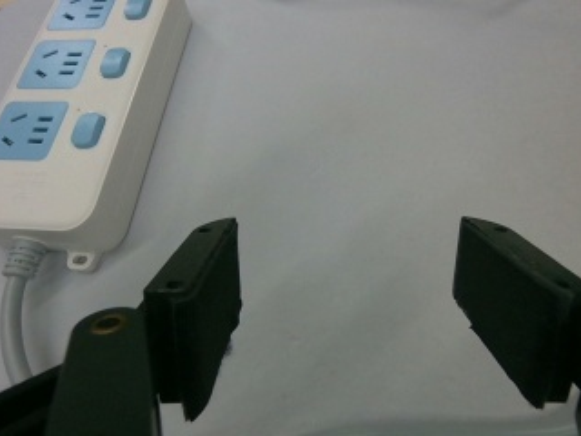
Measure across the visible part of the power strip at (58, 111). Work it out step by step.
Actual span ≈ 7.5 cm
Edges: (7, 94), (151, 143)
Span in pixels = √((151 − 7)² + (143 − 94)²) = 152 px
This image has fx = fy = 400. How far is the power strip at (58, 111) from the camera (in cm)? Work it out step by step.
Depth = focal length × actual span / span in pixels = 400 × 7.5 / 152 = 19.7 cm
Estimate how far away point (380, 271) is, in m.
0.172
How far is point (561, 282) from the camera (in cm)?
7.2
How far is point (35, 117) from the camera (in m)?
0.188
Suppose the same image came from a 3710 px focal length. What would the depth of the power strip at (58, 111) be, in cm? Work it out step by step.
Depth = focal length × actual span / span in pixels = 3710 × 7.5 / 152 = 183.1 cm
